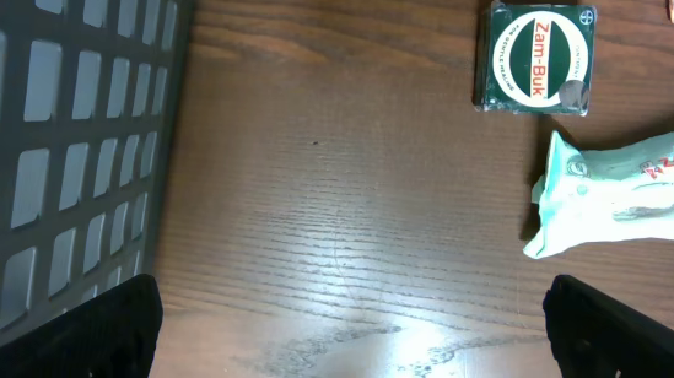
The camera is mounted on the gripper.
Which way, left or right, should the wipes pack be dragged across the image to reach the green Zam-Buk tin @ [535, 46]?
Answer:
left
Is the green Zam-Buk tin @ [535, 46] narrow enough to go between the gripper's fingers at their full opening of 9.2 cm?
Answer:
yes
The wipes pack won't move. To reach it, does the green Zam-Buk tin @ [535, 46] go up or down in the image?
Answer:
down
